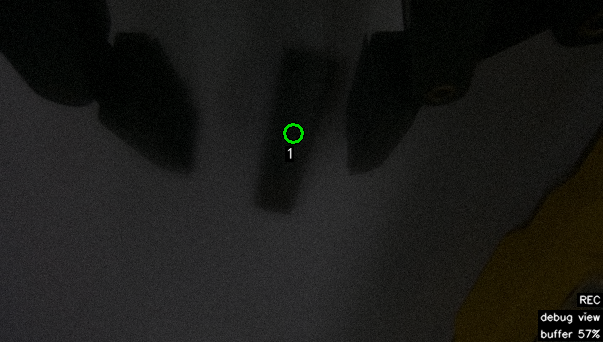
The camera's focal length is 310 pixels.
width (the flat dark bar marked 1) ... 17 millimeters
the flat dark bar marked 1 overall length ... 60 millimeters
